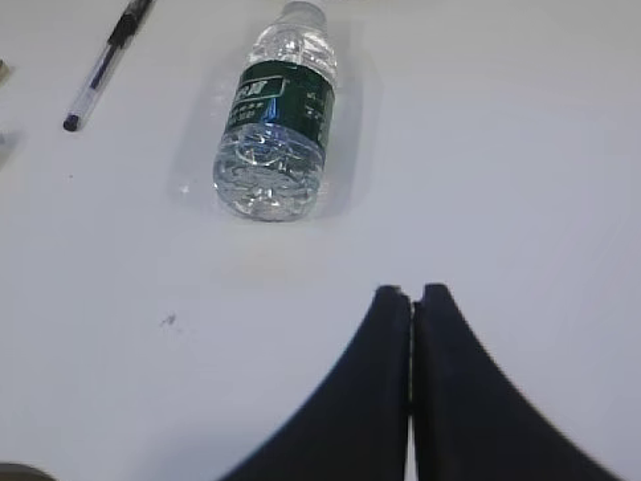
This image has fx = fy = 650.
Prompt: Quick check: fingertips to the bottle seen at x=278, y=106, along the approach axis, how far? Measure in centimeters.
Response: 25.8

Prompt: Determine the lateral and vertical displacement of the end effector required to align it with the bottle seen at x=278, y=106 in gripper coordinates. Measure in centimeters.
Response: left by 7.0, down by 4.9

